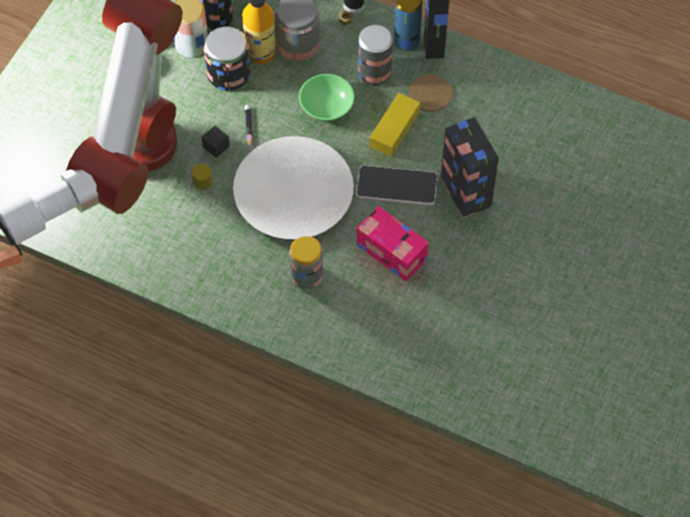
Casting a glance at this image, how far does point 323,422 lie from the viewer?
3735 millimetres

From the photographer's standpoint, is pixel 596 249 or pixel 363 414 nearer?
pixel 596 249

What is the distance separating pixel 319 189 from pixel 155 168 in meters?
0.321

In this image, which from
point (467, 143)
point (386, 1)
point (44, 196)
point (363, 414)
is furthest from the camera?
point (386, 1)

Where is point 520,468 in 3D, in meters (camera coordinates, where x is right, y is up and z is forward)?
(0.313, -0.374, 3.062)

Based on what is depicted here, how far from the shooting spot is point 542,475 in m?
3.042

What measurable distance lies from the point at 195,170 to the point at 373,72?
0.407 meters

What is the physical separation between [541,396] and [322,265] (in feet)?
1.531

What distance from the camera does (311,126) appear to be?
3.389 meters

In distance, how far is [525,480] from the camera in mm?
3671

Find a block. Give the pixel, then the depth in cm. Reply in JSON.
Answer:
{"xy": [216, 141], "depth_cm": 332.6}

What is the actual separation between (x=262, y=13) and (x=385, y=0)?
3.286 feet

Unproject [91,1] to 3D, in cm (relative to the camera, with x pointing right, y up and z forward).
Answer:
(-52.1, 53.0, 353.7)

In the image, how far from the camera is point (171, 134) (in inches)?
131.37

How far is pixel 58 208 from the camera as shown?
2939mm

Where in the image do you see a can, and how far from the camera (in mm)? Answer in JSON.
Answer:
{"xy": [191, 28], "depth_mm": 3382}

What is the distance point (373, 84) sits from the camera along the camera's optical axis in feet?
11.234

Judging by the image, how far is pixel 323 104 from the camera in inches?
134.21
